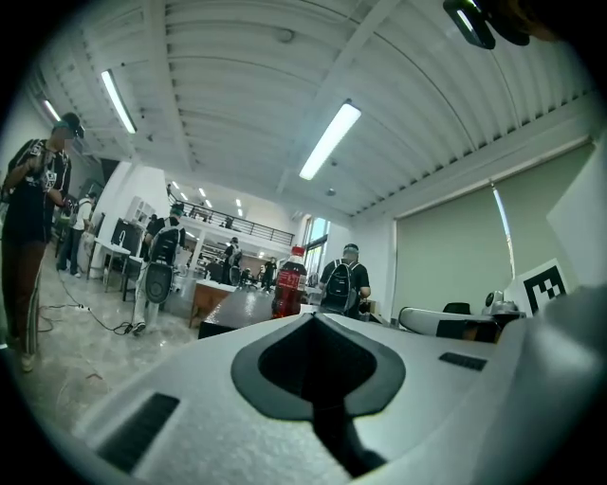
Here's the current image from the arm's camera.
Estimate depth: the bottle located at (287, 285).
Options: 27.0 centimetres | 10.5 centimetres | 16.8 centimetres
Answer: 27.0 centimetres
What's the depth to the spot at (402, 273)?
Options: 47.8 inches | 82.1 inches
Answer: 82.1 inches
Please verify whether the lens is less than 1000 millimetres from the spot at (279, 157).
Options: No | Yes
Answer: No
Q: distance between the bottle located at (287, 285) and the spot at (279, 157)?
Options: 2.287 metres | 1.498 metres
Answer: 2.287 metres
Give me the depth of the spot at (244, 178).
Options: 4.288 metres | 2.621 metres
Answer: 2.621 metres
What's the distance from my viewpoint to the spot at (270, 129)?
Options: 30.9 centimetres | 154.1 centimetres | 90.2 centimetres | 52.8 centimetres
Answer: 154.1 centimetres
